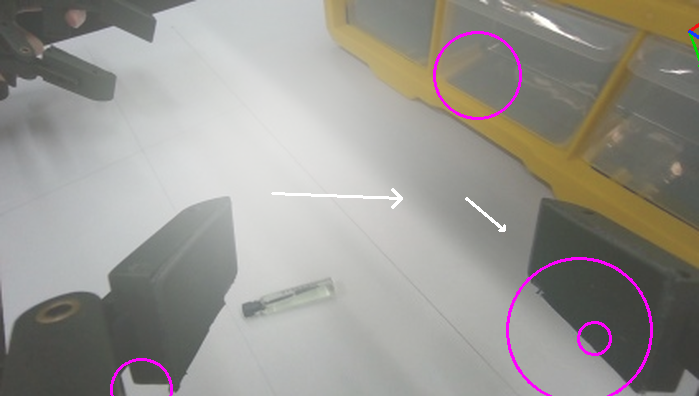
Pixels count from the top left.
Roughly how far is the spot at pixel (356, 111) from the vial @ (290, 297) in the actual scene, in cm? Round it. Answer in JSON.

{"answer_cm": 17}

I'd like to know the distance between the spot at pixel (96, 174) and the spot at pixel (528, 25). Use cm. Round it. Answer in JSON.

{"answer_cm": 31}

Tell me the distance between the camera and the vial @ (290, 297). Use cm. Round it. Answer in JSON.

{"answer_cm": 20}

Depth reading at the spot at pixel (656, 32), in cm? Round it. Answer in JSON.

{"answer_cm": 15}

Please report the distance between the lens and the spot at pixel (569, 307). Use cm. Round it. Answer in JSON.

{"answer_cm": 8}

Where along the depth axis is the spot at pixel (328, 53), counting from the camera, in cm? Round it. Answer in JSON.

{"answer_cm": 36}

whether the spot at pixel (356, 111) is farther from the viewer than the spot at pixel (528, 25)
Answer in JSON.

{"answer": true}

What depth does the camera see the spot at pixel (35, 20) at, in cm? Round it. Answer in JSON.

{"answer_cm": 28}

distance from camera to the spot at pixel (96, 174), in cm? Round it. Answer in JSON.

{"answer_cm": 27}

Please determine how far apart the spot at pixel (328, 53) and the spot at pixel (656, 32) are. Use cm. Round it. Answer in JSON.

{"answer_cm": 27}

